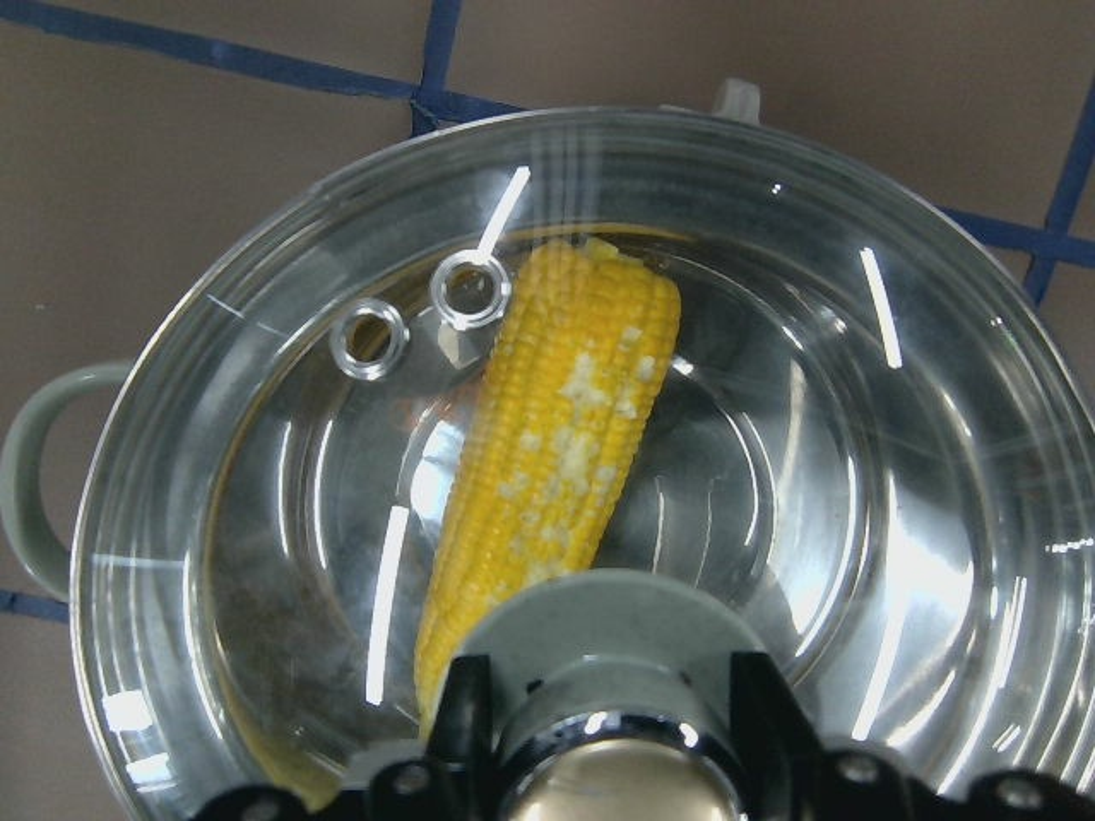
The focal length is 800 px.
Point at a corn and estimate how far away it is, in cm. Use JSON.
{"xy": [587, 337], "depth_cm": 22.2}
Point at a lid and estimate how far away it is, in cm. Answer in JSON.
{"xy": [861, 469], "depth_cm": 26.0}
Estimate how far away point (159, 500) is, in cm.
19.4
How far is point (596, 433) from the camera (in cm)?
22.9
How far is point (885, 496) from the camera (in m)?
0.254
